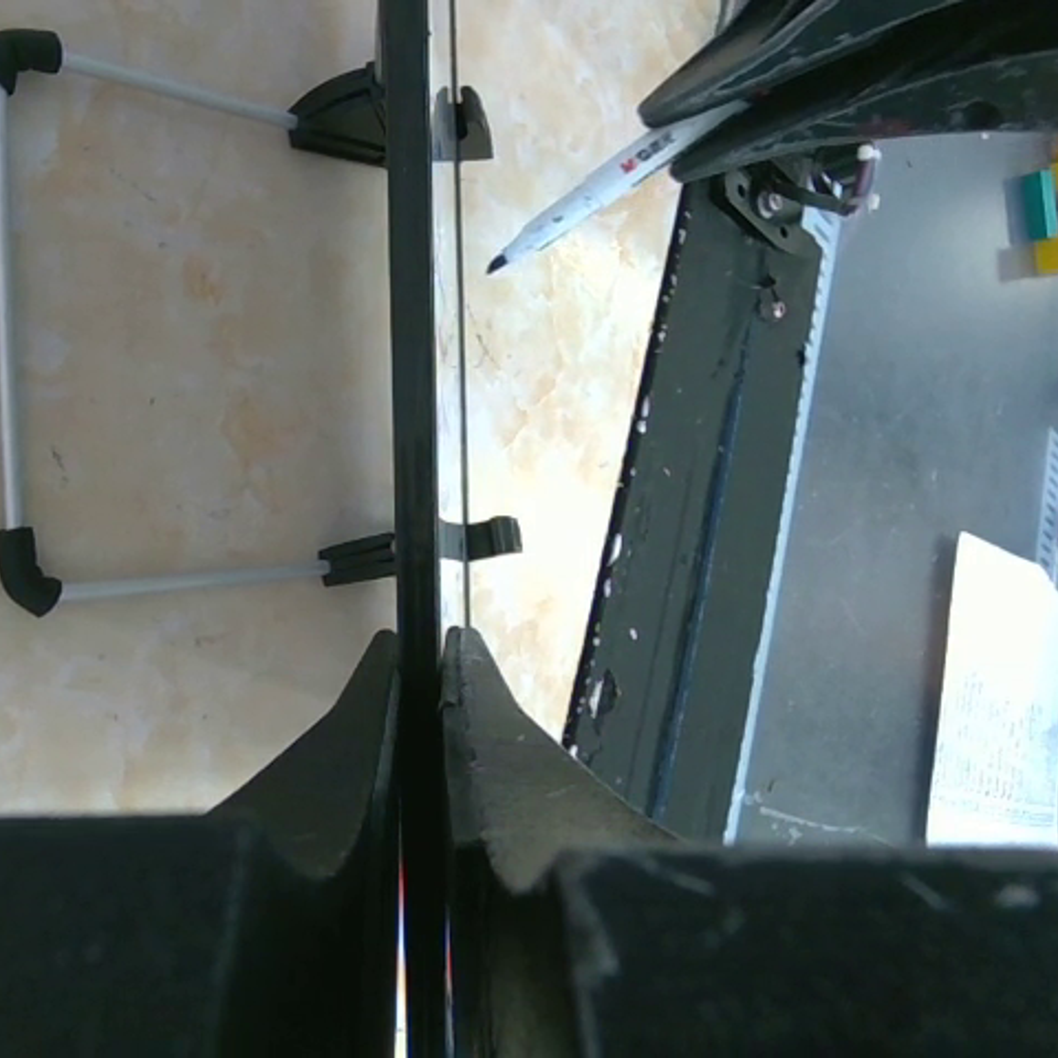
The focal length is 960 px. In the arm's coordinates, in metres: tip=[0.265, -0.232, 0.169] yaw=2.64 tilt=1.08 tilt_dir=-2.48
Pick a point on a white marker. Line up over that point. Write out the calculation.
White marker: at (668, 142)
Where the gripper would land: (103, 628)
Error right in the picture ≈ 0.101 m
Error up in the picture ≈ 0.126 m
Picture right, in the arm's axes = (cos(yaw), sin(yaw)) = (cos(2.64), sin(2.64)) = (-0.877, 0.481)
Picture up, in the arm's axes = (-sin(yaw), cos(yaw)) = (-0.481, -0.877)
Move = error right × picture right + error up × picture up = 0.101 × (-0.877, 0.481) + 0.126 × (-0.481, -0.877) = (-0.149, -0.062) m
New position = tip + move = (0.265, -0.232) + (-0.149, -0.062) = (0.116, -0.294) m
Length of the move = √((-0.149)² + (-0.062)²) = 0.161 m
Already lined up (within 0.02 m)? 0.161 ≥ 0.02, so no
